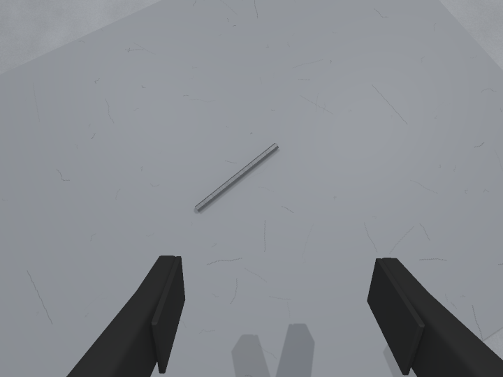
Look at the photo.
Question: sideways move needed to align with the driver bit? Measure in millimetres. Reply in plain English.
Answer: The left-right offset of the driver bit with respect to the end effector is 17 mm left.

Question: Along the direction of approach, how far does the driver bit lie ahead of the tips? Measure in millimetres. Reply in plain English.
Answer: The forward offset of the driver bit from the gripper's fingertips along the approach axis is 69 mm.

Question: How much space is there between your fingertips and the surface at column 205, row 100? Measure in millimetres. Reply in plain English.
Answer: The gap from the gripper tips to the surface at column 205, row 100 is around 117 mm.

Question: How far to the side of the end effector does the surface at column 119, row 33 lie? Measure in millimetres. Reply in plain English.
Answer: The lateral offset of the surface at column 119, row 33 from the gripper fingertips is 92 mm left.

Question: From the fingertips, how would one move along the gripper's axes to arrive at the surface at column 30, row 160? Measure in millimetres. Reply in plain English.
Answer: The three-part move needed to put the fingertips on the surface at column 30, row 160 is 133 mm left, 16 mm up and 81 mm forward.

